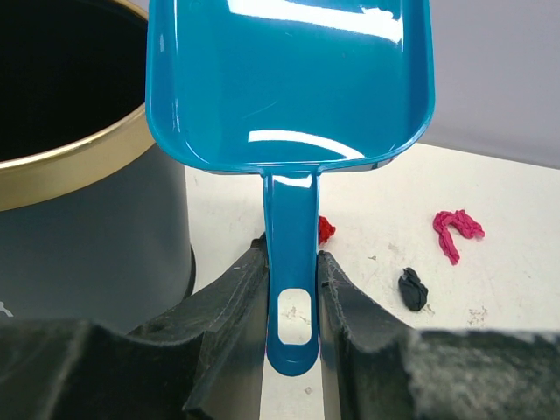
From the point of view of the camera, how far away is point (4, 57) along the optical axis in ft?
1.094

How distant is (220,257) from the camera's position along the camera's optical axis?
18.78 inches

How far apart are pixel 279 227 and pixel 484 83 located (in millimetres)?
644

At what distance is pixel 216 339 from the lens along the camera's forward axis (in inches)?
2.54

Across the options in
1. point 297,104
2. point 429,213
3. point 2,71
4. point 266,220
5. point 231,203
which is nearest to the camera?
point 266,220

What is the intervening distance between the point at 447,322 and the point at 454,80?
411 mm

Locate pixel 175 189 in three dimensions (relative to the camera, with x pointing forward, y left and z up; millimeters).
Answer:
(308, 83, 16)

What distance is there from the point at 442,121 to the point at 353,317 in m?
0.704

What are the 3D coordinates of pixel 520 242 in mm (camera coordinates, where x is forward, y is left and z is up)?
(569, -379, -52)

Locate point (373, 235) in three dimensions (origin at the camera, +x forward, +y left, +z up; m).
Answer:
(0.535, -0.134, -0.037)

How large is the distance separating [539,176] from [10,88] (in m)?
0.812

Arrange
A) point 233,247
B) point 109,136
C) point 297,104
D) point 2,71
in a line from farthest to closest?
1. point 233,247
2. point 2,71
3. point 109,136
4. point 297,104

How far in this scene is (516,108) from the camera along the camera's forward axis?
2.154 feet

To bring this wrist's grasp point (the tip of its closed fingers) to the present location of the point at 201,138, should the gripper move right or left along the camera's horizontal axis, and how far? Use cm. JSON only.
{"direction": "left", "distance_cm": 3.7}

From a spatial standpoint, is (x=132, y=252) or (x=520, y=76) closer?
(x=132, y=252)

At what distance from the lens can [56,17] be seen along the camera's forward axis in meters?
0.322

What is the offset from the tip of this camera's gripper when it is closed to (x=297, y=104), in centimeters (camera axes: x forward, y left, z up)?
(1.0, -0.3, 6.3)

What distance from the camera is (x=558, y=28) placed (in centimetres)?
54.6

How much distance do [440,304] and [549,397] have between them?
495mm

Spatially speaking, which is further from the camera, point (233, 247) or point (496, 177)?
point (496, 177)

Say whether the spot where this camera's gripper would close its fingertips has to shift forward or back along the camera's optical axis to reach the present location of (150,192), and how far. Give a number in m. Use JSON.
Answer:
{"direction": "forward", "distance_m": 0.116}

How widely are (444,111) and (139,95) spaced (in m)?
0.555

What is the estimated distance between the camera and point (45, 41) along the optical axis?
335 millimetres

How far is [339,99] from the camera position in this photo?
159 millimetres

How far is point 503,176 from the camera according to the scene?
673 millimetres

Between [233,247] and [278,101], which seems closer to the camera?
[278,101]

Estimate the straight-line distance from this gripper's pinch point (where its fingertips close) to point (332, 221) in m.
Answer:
0.398
